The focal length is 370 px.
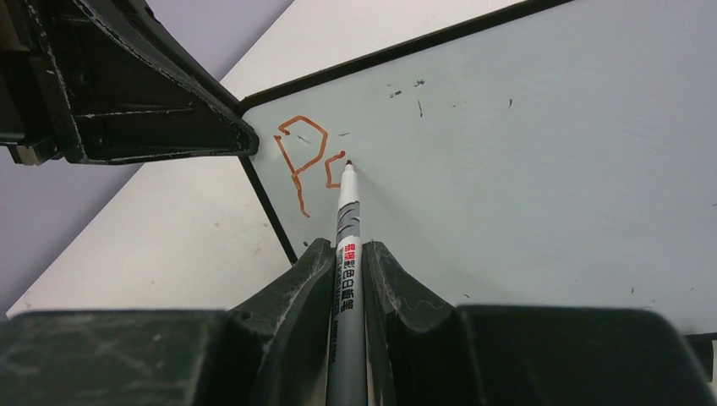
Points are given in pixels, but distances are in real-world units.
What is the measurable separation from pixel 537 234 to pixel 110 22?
0.224 meters

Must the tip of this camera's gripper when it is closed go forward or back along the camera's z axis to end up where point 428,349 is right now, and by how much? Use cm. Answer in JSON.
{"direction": "back", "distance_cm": 10.9}

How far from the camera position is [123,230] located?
0.498m

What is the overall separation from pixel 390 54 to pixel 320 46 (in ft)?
1.505

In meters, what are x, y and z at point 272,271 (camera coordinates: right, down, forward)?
(-0.086, 0.071, 0.378)

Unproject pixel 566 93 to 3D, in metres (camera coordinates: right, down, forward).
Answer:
(0.094, -0.049, 0.162)

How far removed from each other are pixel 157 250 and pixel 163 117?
331 mm

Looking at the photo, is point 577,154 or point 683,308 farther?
point 683,308

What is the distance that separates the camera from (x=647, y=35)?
148 millimetres

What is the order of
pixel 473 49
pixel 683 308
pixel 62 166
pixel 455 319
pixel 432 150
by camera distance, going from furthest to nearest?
pixel 62 166
pixel 683 308
pixel 432 150
pixel 473 49
pixel 455 319

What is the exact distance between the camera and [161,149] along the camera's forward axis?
182 millimetres

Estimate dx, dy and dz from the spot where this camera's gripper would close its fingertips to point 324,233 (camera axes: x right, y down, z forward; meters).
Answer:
(-0.015, 0.000, 0.066)

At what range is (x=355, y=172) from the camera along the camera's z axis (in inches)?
7.60

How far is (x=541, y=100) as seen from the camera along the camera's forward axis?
165 mm

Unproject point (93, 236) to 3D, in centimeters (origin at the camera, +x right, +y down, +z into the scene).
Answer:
(-37.1, 4.8, 51.3)

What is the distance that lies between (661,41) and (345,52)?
0.452 m

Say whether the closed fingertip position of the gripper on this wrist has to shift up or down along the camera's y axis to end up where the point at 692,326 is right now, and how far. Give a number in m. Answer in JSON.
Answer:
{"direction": "down", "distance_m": 0.055}

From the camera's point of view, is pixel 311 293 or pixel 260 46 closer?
pixel 311 293

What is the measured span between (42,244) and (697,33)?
695mm

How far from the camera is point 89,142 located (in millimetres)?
169

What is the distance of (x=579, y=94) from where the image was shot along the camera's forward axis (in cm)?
16.1

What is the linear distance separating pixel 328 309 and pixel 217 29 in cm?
64.6

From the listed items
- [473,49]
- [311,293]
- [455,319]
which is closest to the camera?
[455,319]

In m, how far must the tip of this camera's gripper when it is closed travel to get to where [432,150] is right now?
0.069

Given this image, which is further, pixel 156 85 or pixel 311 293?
pixel 156 85

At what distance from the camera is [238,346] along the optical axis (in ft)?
0.113

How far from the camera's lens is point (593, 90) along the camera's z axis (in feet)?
0.525
